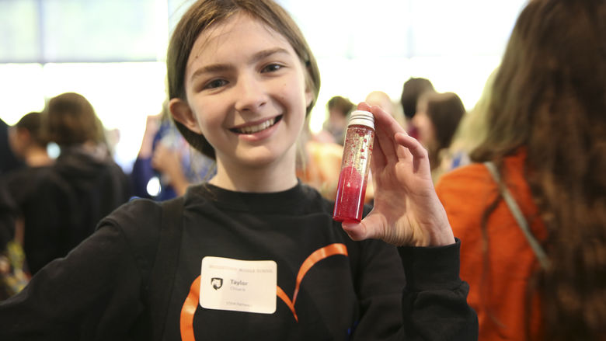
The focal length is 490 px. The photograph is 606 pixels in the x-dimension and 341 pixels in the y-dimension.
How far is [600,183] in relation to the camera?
1.05 metres

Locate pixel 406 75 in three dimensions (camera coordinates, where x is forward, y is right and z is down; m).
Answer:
(6.34, 1.34, -1.23)

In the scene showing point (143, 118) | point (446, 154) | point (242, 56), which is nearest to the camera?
point (242, 56)

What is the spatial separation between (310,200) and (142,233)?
376 millimetres

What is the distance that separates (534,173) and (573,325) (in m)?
0.33

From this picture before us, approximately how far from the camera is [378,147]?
3.14 ft

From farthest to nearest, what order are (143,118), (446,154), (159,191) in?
(143,118) > (159,191) > (446,154)

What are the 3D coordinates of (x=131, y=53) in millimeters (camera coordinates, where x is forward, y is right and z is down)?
(6301, -2206, -1501)

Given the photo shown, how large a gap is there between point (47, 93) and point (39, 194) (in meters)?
4.13

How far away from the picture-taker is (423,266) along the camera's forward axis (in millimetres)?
902

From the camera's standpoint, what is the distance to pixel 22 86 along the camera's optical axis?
634 centimetres

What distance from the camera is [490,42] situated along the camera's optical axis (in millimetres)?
6043

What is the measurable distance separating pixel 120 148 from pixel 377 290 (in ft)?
17.9

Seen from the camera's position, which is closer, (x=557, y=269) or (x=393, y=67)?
(x=557, y=269)

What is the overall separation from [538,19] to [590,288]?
2.04ft

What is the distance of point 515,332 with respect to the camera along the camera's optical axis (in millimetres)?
1087

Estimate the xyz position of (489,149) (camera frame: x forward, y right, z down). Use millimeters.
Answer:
(1202, 457, -52)

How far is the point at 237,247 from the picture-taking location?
3.39 feet

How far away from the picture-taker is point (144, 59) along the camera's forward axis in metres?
6.32

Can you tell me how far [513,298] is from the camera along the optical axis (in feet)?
3.57

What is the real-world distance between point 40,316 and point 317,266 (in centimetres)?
53

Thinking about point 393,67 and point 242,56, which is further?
point 393,67

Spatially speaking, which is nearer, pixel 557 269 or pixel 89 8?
pixel 557 269
